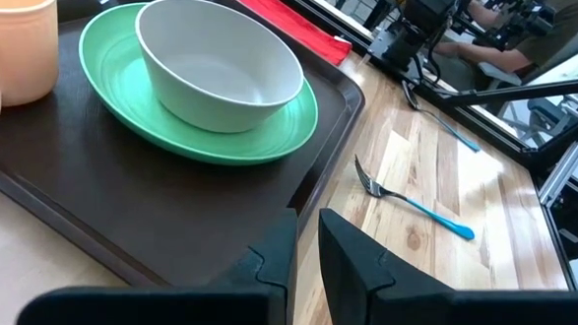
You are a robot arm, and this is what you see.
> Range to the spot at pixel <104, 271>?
21.3 cm.
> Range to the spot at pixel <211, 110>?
29.0 cm.
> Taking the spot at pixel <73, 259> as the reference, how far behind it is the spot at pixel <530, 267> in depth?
23.3 cm.
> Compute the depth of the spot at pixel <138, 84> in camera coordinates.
33.0 cm.
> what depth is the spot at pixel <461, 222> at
44.2 cm.
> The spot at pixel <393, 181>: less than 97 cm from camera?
Yes.
